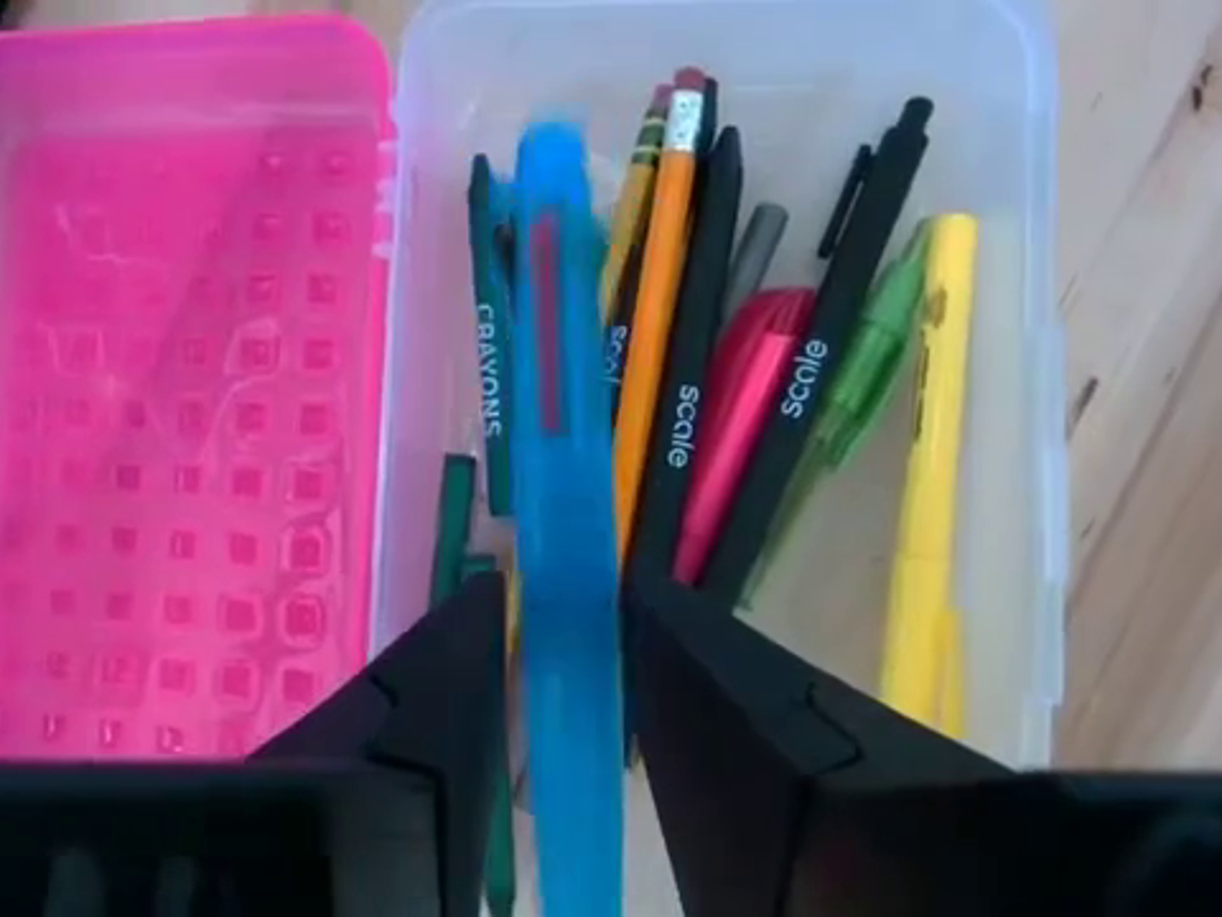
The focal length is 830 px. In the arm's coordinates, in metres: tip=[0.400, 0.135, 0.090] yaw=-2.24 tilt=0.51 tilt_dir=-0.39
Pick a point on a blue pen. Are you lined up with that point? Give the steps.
Blue pen: at (561, 485)
Where the gripper would land: (570, 610)
Error right in the image ~ -0.002 m
Error up in the image ~ 0.017 m
Image right, in the arm's axes = (cos(yaw), sin(yaw)) = (cos(-2.24), sin(-2.24)) = (-0.620, -0.784)
Image up, in the arm's axes = (-sin(yaw), cos(yaw)) = (0.784, -0.620)
Move = error right * image right + error up * image up = -0.002 * (-0.620, -0.784) + 0.017 * (0.784, -0.620) = (0.015, -0.009) m
Target = tip + move = (0.400, 0.135) + (0.015, -0.009) = (0.415, 0.126) m
Distance to move = sqrt(0.015**2 + (-0.009)**2) = 0.017 m
Lined up (within 0.02 m)? 0.017 < 0.02, so yes
